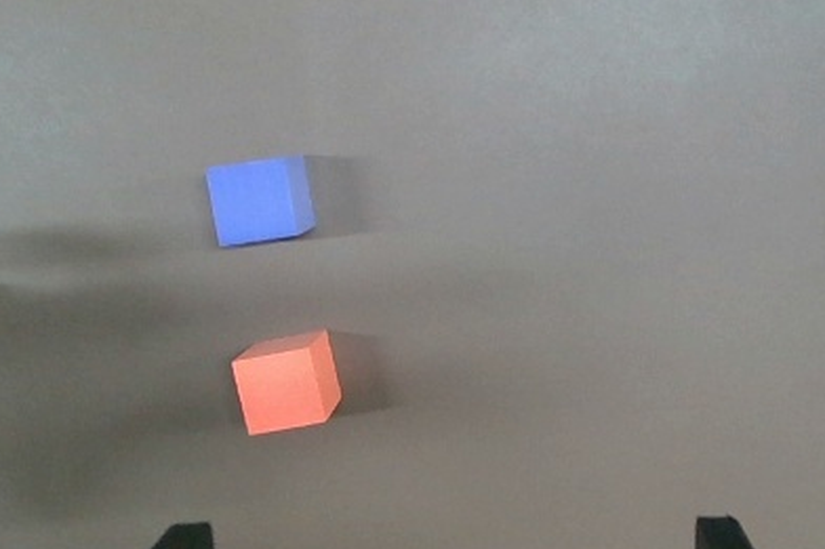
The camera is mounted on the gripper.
The breadth of the blue block at <259, 196> is about 7cm.
The photo places the orange block at <287, 381> at a depth of 62cm.
